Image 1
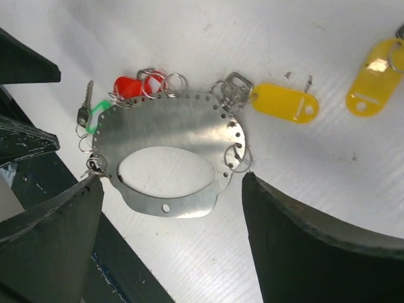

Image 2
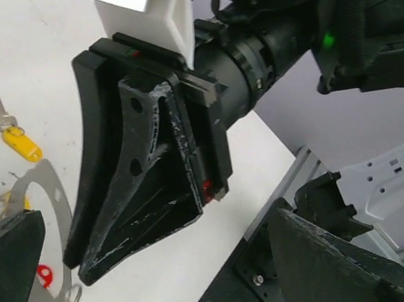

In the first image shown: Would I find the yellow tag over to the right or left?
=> Right
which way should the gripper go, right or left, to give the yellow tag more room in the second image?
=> Right
